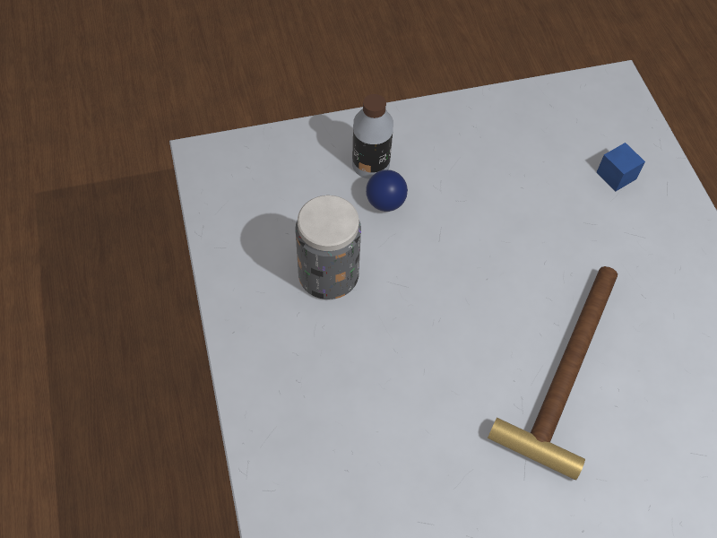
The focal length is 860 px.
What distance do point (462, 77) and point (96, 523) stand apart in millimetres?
1325

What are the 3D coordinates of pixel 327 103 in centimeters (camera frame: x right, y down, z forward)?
(-7.5, -40.1, 207.9)

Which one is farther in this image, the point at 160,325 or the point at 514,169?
the point at 160,325

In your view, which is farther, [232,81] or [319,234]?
[232,81]

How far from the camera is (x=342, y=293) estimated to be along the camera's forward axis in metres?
1.098

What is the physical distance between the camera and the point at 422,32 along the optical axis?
7.256 ft

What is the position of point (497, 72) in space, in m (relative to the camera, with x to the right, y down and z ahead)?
(0.349, -0.493, 2.147)

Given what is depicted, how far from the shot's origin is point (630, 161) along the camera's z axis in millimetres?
1187

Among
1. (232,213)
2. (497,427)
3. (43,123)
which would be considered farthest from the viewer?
(43,123)

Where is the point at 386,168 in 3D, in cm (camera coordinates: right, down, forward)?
(4.0, -14.2, 120.7)

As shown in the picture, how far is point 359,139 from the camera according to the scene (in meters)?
1.147

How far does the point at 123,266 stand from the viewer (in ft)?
5.992

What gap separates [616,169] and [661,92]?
1063mm

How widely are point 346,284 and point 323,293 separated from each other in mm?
31

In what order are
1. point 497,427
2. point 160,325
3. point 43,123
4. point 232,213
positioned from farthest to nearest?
point 43,123 → point 160,325 → point 232,213 → point 497,427

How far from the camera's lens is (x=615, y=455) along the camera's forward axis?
3.311 feet

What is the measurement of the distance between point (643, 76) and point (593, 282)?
1222mm

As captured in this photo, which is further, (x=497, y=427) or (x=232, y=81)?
(x=232, y=81)

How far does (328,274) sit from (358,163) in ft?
0.703

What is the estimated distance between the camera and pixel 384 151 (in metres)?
1.165

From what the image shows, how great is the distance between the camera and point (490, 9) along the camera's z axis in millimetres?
2263

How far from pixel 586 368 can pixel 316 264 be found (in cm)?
36.0

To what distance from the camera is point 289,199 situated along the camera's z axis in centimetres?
118.9
